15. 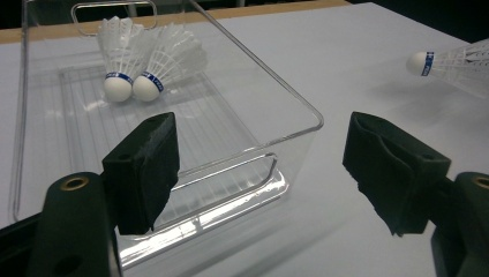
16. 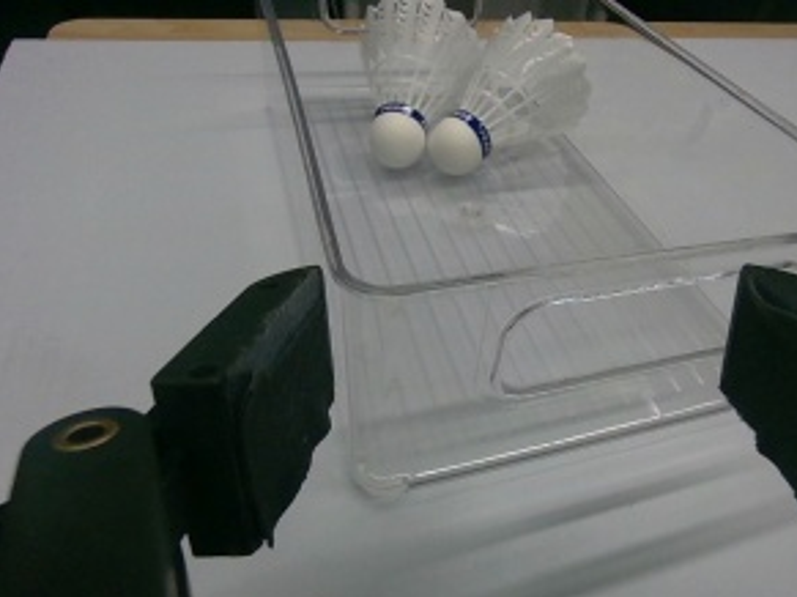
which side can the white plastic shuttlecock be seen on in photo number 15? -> left
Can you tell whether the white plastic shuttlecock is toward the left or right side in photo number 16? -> right
